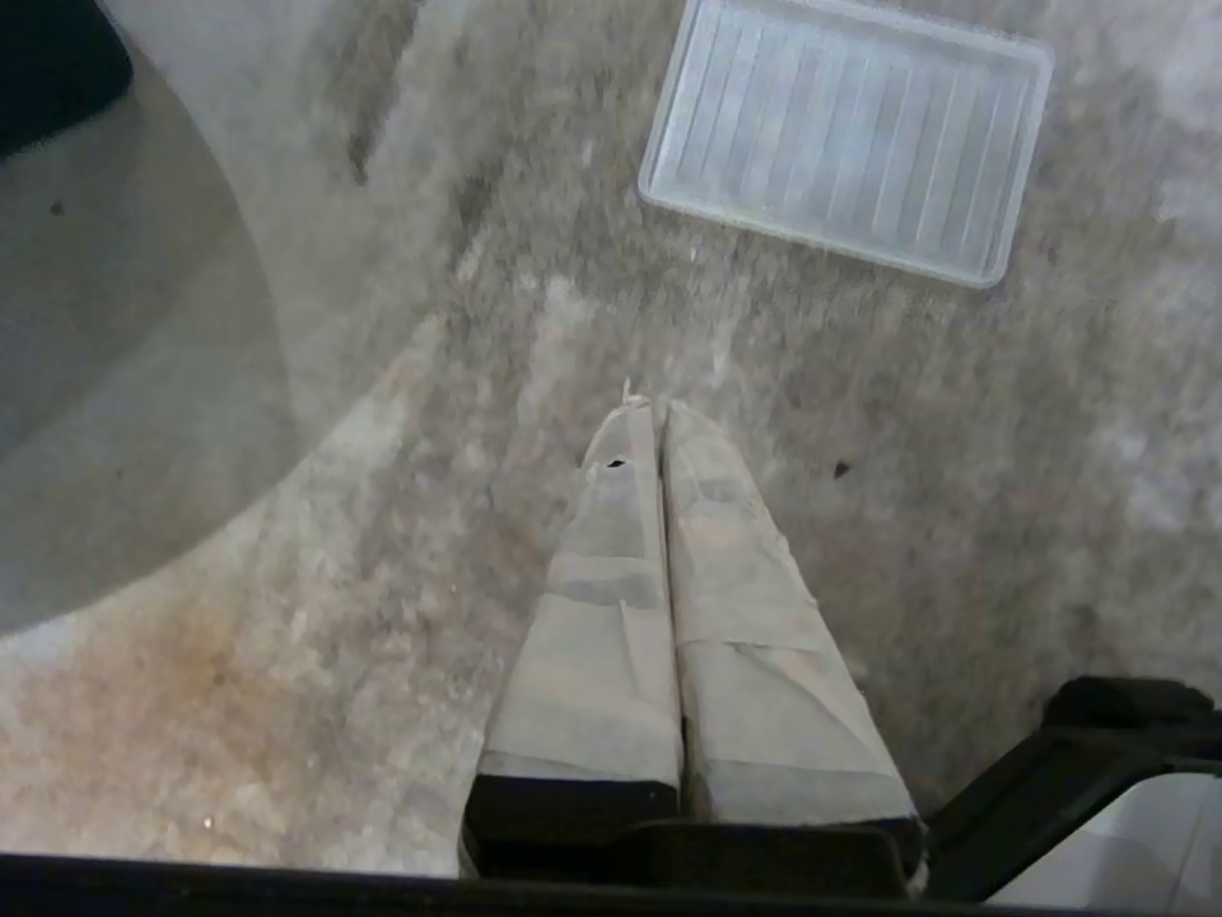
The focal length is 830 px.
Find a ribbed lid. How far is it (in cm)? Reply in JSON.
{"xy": [845, 133], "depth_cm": 60.4}
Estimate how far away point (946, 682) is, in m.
0.582
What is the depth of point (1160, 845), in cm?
33.4
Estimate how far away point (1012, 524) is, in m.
0.586
